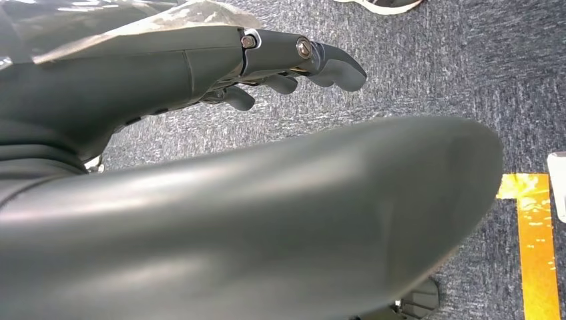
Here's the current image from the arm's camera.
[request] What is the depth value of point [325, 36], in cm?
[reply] Close to 65.7 cm.
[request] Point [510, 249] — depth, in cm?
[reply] About 45.4 cm from the camera.
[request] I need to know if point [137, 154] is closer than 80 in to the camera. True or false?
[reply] true
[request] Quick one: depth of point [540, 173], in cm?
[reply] 44.9 cm from the camera.
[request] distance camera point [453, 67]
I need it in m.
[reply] The camera is 0.524 m from point [453, 67].
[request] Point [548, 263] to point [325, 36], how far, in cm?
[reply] I get 58.5 cm.
